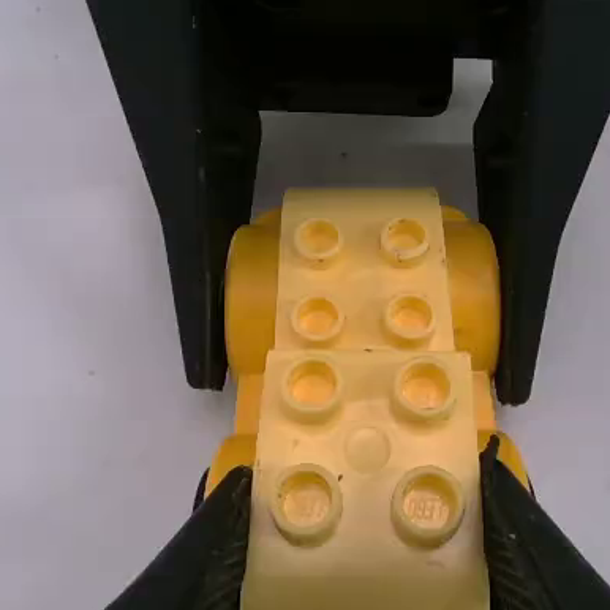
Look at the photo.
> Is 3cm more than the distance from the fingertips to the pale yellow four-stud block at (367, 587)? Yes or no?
yes
